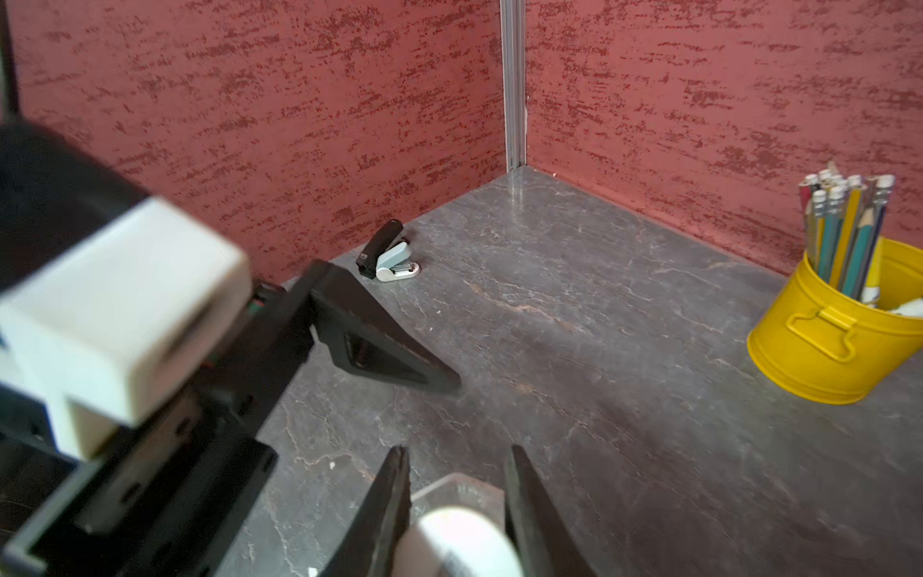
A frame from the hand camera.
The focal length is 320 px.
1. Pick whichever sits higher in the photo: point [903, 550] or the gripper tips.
the gripper tips
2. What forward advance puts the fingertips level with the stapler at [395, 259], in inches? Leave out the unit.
15.5
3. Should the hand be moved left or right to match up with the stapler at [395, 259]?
left
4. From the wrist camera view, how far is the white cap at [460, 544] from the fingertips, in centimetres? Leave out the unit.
2.7
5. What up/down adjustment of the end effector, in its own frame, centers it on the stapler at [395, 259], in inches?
down: 4.1
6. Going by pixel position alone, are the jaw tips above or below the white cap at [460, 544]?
above
